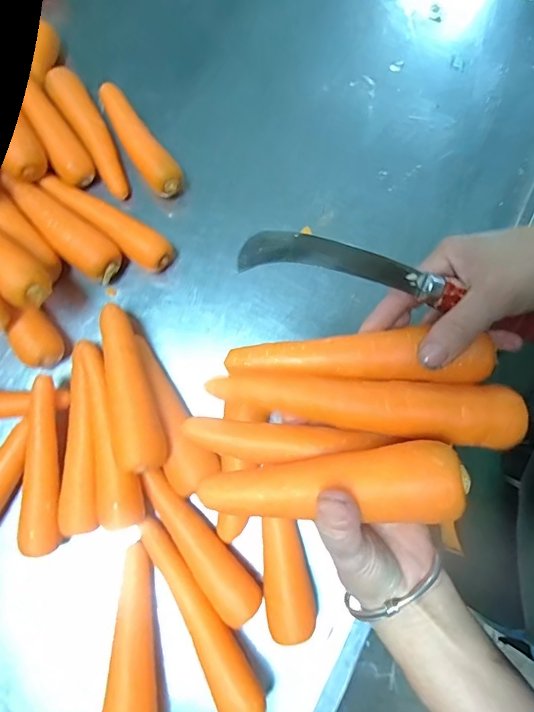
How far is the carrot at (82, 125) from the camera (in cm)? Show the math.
Edges: (52, 68), (130, 193)
Physical size ≈ 16.7 cm
Size in the image = √((130 - 52)² + (193 - 68)²) = 147 px
Focal length ≈ 440 px
Depth = focal length · physical size / size in the image = 440 · 16.7 / 147 = 50.0 cm
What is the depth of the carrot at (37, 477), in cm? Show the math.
Edges: (40, 375), (39, 556)
Physical size ≈ 17.5 cm
Size in the image = √((40 - 39)² + (556 - 375)²) = 181 px
Depth = focal length · physical size / size in the image = 440 · 17.5 / 181 = 42.5 cm
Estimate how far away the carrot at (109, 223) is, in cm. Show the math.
Edges: (43, 178), (169, 265)
Physical size ≈ 16.9 cm
Size in the image = √((169 - 43)² + (265 - 178)²) = 153 px
Depth = focal length · physical size / size in the image = 440 · 16.9 / 153 = 48.6 cm
